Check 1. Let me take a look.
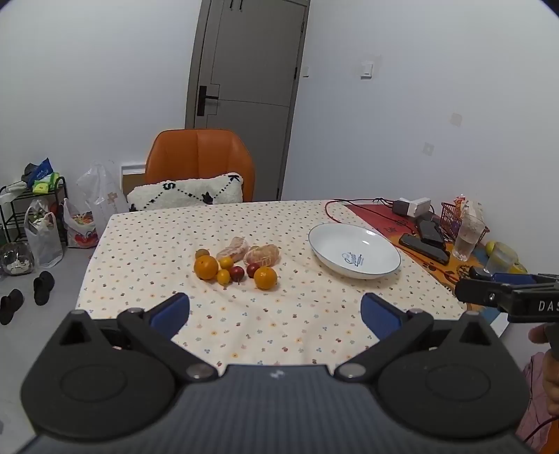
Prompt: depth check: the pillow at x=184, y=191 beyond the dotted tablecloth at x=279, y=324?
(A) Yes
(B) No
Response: (A) Yes

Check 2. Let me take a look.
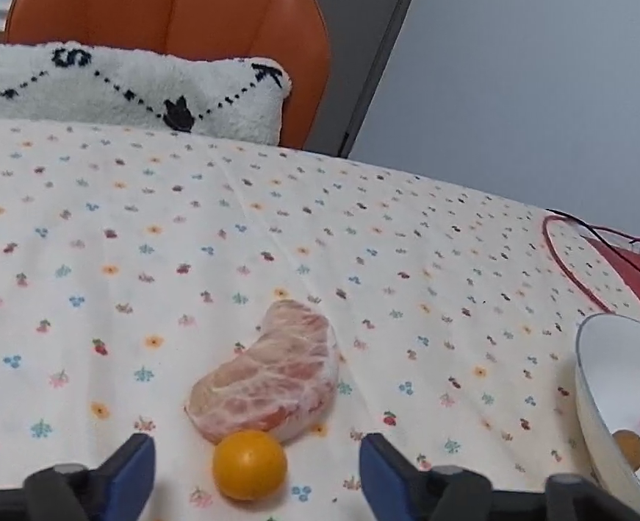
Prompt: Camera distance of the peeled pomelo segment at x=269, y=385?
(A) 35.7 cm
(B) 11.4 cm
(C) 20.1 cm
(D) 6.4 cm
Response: (C) 20.1 cm

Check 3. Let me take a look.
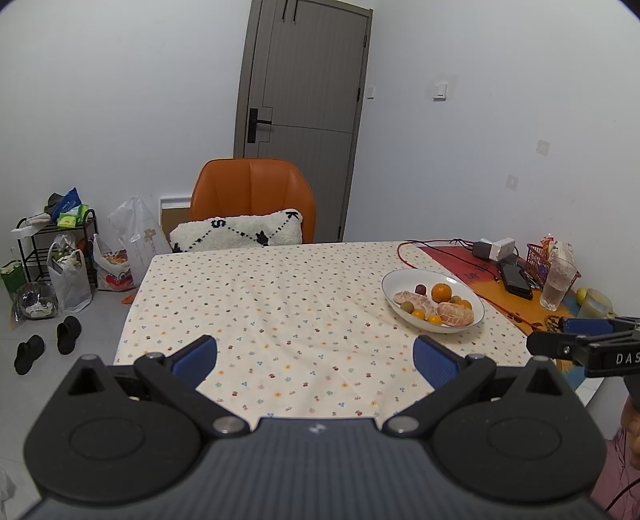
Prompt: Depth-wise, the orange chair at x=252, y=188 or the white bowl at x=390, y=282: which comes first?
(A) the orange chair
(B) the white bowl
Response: (B) the white bowl

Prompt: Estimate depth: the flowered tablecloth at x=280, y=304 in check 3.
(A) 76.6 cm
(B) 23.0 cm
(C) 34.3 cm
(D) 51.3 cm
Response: (D) 51.3 cm

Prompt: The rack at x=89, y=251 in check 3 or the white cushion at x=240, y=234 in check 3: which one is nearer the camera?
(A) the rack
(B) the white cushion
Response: (B) the white cushion

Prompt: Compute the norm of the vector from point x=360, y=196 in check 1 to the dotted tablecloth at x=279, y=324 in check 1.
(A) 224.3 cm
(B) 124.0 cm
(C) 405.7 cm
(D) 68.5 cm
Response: (B) 124.0 cm

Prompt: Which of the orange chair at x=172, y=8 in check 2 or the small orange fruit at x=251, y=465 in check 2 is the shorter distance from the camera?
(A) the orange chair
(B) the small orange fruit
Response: (B) the small orange fruit

